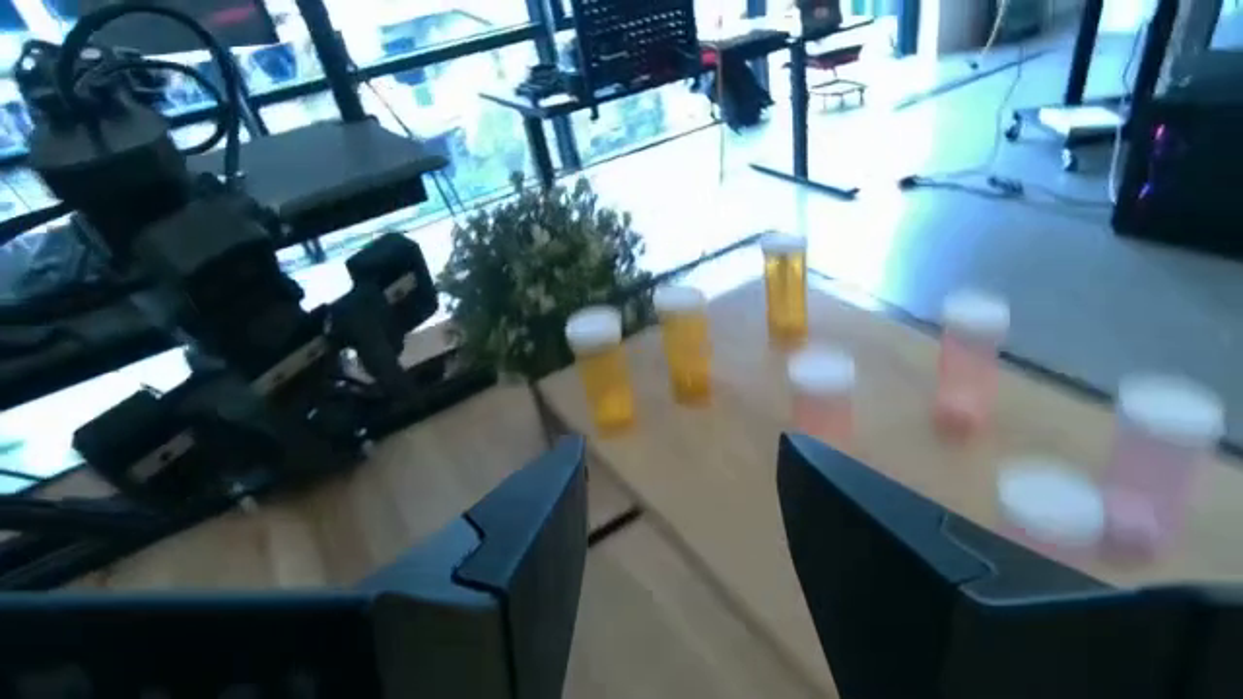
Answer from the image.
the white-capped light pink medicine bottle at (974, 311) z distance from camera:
10.4 in
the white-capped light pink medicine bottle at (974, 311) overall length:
2.6 in
